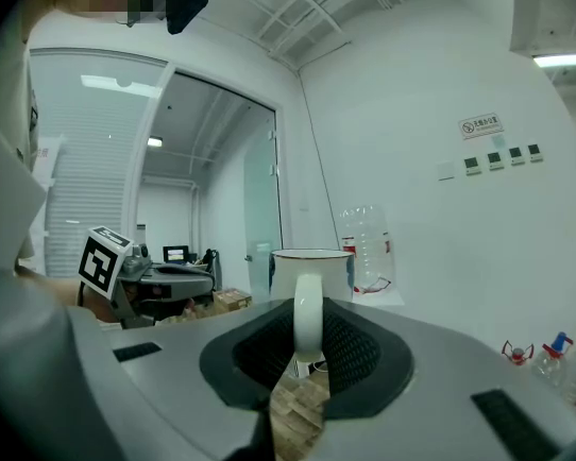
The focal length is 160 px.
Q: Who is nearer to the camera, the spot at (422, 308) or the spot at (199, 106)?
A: spot at (422, 308)
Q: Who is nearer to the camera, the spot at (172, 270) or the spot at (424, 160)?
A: spot at (172, 270)
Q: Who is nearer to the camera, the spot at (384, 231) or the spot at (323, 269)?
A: spot at (323, 269)
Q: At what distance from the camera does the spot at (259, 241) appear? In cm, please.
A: 159.3
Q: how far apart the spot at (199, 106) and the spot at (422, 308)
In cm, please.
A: 404.7
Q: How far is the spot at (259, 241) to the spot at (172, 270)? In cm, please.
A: 136.0
